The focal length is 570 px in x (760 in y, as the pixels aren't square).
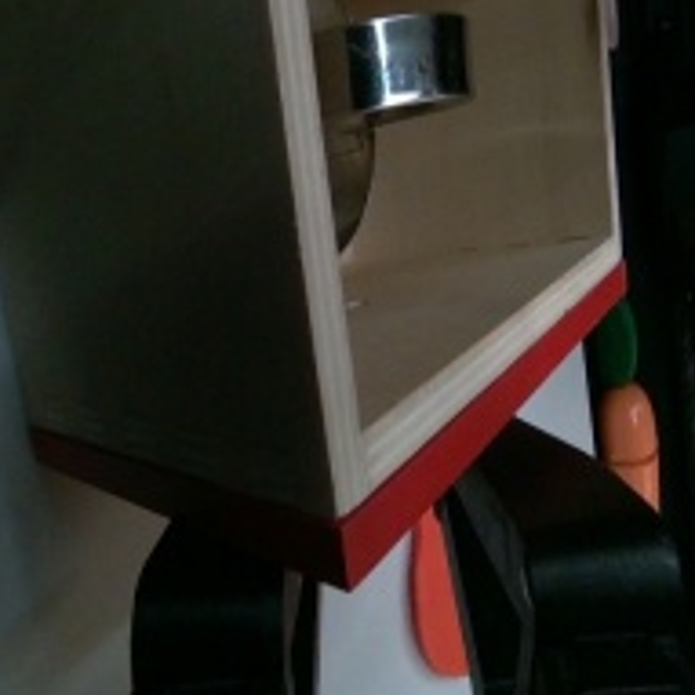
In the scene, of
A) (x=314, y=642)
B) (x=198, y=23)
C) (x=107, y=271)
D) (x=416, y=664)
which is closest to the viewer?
(x=198, y=23)

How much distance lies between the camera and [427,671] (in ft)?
0.711

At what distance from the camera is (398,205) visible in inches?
6.16

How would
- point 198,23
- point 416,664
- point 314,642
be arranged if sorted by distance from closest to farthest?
point 198,23 → point 314,642 → point 416,664

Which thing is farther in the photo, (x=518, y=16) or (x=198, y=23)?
(x=518, y=16)

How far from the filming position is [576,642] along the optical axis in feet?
0.236

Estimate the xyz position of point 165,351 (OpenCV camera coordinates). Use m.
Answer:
(-0.025, 0.000, 0.078)

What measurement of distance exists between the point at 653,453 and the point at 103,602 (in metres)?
0.358

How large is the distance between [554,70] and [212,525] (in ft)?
0.339

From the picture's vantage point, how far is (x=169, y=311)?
0.076 m

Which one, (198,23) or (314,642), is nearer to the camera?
(198,23)

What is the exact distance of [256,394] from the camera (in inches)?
2.64

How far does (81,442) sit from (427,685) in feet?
0.533

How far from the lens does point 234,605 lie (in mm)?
72

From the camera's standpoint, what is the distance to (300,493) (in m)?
0.066

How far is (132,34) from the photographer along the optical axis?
2.73 inches

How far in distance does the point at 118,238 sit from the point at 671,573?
0.266 feet

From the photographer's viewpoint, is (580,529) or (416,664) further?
(416,664)

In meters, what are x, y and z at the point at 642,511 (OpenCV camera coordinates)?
(0.040, 0.017, 0.077)

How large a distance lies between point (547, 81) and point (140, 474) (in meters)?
0.105

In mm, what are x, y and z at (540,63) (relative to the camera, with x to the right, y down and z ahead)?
(44, -49, 127)

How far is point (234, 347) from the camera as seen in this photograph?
0.068m
